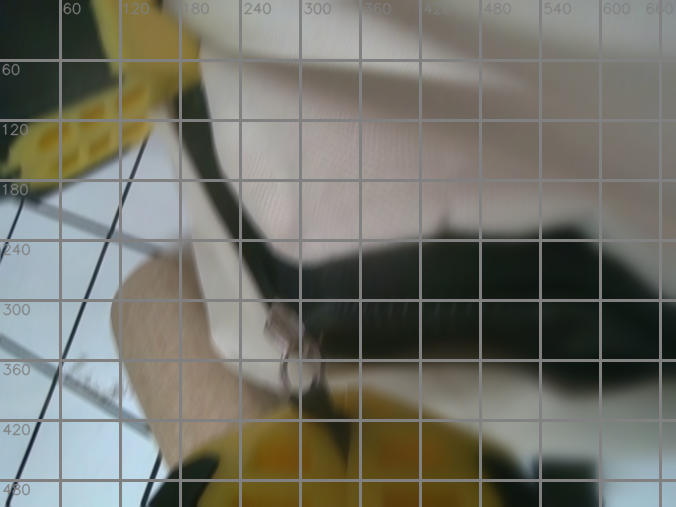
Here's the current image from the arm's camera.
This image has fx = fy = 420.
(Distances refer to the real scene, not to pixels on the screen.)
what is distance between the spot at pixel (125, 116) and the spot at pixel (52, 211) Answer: 237 millimetres
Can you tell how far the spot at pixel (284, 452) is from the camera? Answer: 71 millimetres
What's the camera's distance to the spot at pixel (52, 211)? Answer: 306 millimetres
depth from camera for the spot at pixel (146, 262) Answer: 229 millimetres
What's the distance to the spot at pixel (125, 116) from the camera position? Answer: 122 millimetres
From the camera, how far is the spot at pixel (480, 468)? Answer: 58 millimetres
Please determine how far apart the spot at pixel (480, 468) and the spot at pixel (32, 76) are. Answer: 121 millimetres
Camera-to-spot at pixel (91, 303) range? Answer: 277 millimetres
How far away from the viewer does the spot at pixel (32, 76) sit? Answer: 95 millimetres
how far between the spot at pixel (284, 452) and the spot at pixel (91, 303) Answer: 258 millimetres
